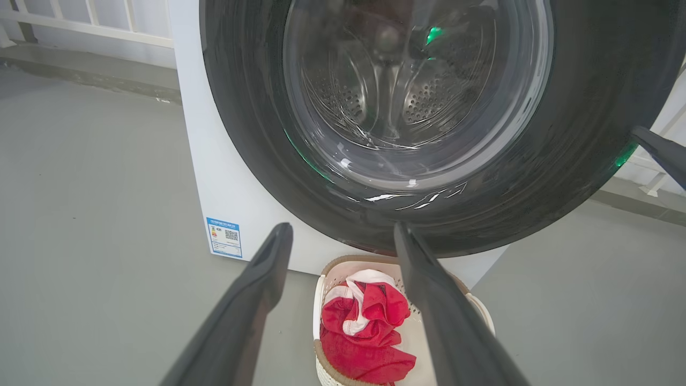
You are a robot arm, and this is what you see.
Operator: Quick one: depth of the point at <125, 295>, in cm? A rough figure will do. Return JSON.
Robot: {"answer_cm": 47}
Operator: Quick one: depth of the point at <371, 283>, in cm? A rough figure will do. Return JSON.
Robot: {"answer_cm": 45}
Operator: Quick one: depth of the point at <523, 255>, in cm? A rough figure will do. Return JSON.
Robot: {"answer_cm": 81}
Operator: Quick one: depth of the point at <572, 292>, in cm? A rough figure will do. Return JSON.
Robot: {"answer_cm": 73}
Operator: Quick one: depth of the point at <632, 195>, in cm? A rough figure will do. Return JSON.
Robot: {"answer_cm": 107}
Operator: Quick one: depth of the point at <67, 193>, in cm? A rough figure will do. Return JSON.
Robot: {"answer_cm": 60}
